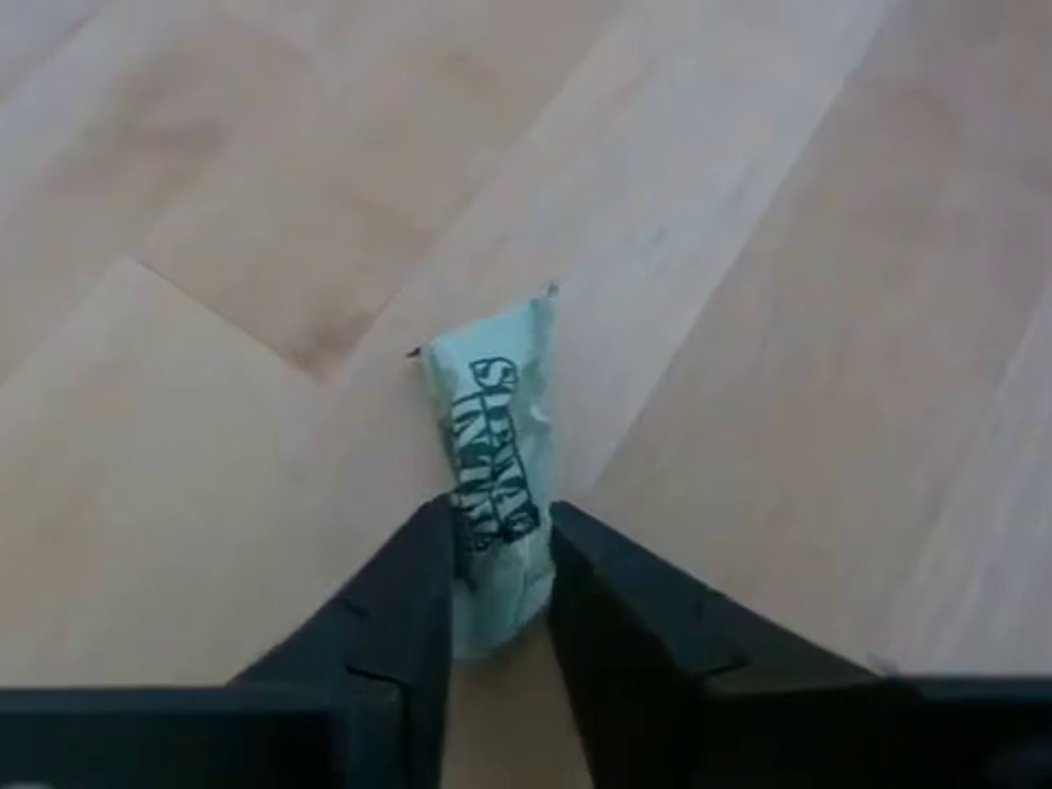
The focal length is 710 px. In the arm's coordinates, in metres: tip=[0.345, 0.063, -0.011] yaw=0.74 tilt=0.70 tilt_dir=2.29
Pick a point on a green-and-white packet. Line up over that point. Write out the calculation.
Green-and-white packet: pixel (489, 448)
Going straight down, the gripper lands at: (489, 525)
Error right in the picture: about -0.001 m
Error up in the picture: about 0.009 m
Picture right, in the arm's axes = (cos(yaw), sin(yaw)) = (cos(0.74), sin(0.74)) = (0.738, 0.674)
Picture up, in the arm's axes = (-sin(yaw), cos(yaw)) = (-0.674, 0.738)
Move = error right * picture right + error up * picture up = -0.001 * (0.738, 0.674) + 0.009 * (-0.674, 0.738) = (-0.007, 0.006) m
New position = tip + move = (0.345, 0.063) + (-0.007, 0.006) = (0.338, 0.069) m
Distance to move = sqrt((-0.007)^2 + 0.006^2) = 0.009 m
Lined up to begin with (within 0.02 m)? 0.009 < 0.02, so yes
